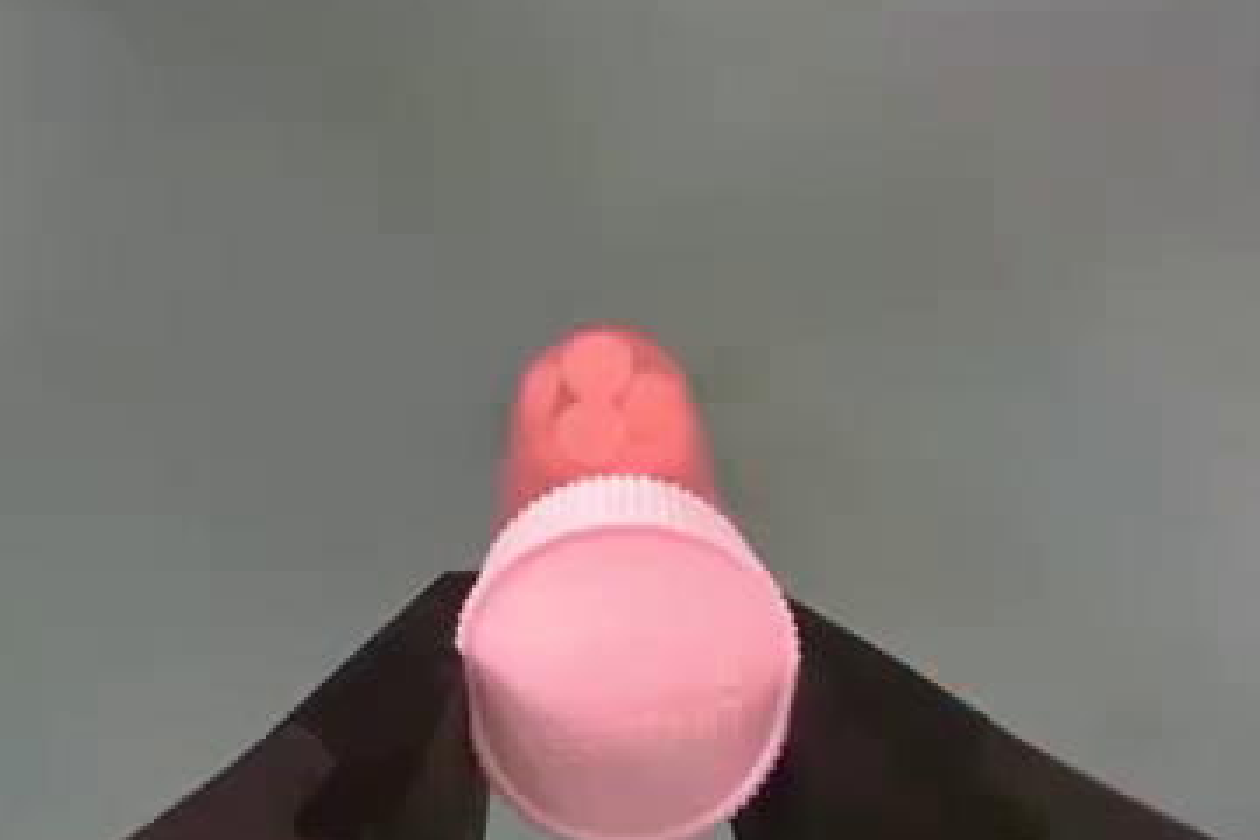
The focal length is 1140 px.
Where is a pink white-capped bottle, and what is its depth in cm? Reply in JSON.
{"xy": [624, 621], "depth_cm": 7.8}
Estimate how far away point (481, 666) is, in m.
0.08
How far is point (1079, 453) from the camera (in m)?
0.16
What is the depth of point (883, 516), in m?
0.16
